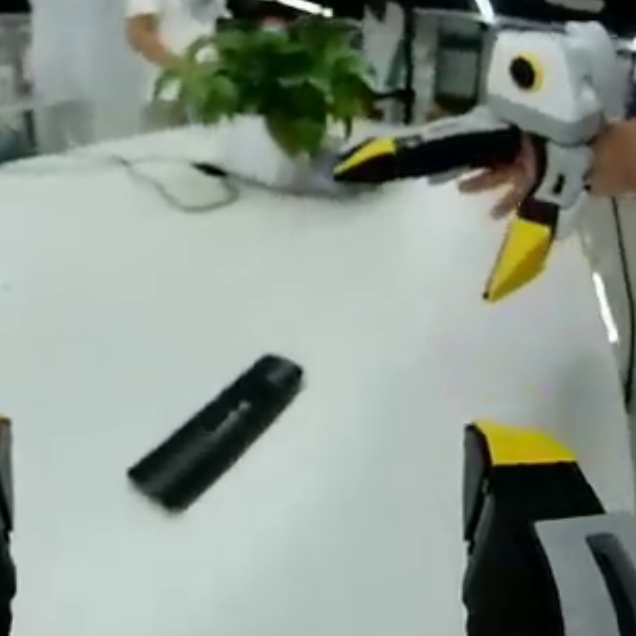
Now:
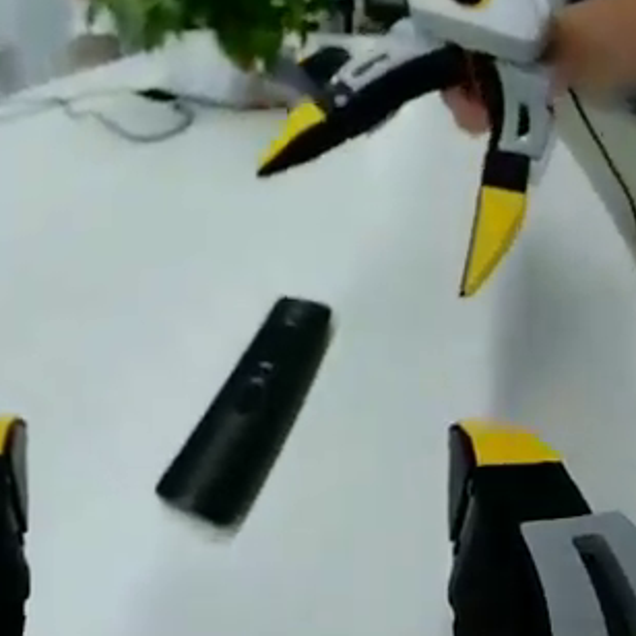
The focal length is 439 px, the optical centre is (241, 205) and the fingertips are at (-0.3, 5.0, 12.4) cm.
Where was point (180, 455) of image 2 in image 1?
[154, 452]
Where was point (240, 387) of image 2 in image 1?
[213, 414]
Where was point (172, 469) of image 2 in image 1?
[145, 461]
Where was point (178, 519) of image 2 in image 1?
[141, 499]
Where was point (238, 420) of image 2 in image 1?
[206, 437]
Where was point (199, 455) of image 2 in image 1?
[168, 455]
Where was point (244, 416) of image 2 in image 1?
[211, 435]
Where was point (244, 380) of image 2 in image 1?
[218, 410]
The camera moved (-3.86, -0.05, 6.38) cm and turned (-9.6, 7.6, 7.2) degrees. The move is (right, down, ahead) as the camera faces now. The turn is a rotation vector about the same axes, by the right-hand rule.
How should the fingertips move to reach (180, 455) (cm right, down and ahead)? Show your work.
Same point in image 1: (154, 452)
Lens distortion: too large to triangulate
Depth by eye ≈ 17.9 cm
Right of the camera ≈ -2.9 cm
Down from the camera ≈ 11.6 cm
Offset = (right, down, depth) - fingertips = (-2.9, 11.6, 17.9) - (-0.3, 5.0, 12.4) = (-2.6, 6.6, 5.5) cm
Between the fingers? no
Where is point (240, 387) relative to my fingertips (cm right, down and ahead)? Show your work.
Same point in image 1: (213, 414)
Lens distortion: significant, but it mostly cancels in the depth
Without the rotation = (213, 414) rotated by (9.6, -7.6, -7.2) degrees = (178, 337)
Disparity in x = 178 - 240 = -62 px
Pixels from centre = 178 - 241 = -63 px
Depth = (focal length * move right - pixels from centre * move ahead) / disparity = (439 * (-3.86) - (-63) * 6.38) / (-62) = (-1694.54 - (-401.94)) / (-62) = -1292.6 / (-62) = 20.8 cm
Right of the camera ≈ -0.1 cm
Down from the camera ≈ 9.2 cm
Offset = (right, down, depth) - fingertips = (-0.1, 9.2, 20.8) - (-0.3, 5.0, 12.4) = (0.2, 4.2, 8.4) cm
Between the fingers? no
